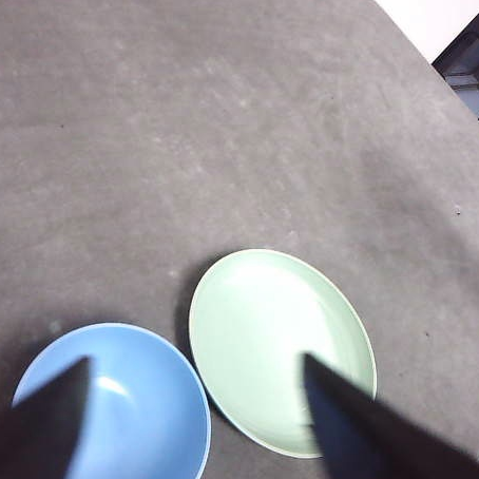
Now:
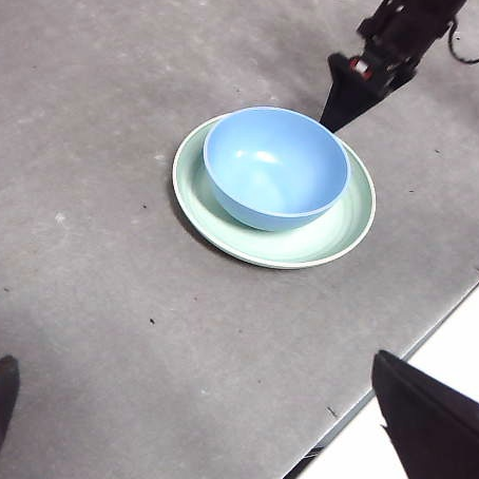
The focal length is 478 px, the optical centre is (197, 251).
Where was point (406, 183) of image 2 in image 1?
[398, 364]
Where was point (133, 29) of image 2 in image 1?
[172, 112]
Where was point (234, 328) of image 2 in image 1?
out of view
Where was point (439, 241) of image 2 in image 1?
hidden
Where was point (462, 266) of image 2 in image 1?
hidden
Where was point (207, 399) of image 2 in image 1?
out of view
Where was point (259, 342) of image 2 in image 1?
out of view
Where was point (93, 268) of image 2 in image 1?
hidden
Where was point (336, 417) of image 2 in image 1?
out of view
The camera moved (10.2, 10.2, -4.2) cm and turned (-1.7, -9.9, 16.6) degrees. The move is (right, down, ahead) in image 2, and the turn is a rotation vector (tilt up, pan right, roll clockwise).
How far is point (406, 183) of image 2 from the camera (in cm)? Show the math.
Match in image 1: (398, 364)
Lens distortion: small
With the camera's turn undone = (398, 364) rotated by (1.7, 9.9, -16.6) degrees = (527, 279)
Parallax in x = 527 - 406 = 121 px
Pixels from centre = 527 - 197 = 330 px
Depth = (focal length * move right - pixels from centre * move ahead) / parallax = (478 * 10.2 - 330 * (-4.2)) / 121 = (4875.6 - (-1386)) / 121 = 6261.6 / 121 = 51.7 cm
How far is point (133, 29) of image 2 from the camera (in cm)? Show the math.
Match in image 1: (172, 112)
Lens distortion: small
With the camera's turn undone = (172, 112) rotated by (1.7, 9.9, -16.6) degrees = (213, 98)
Parallax in x = 213 - 133 = 80 px
Pixels from centre = 213 - 197 = 16 px
Depth = (focal length * move right - pixels from centre * move ahead) / parallax = (478 * 10.2 - 16 * (-4.2)) / 80 = (4875.6 - (-67.2)) / 80 = 4942.8 / 80 = 61.8 cm
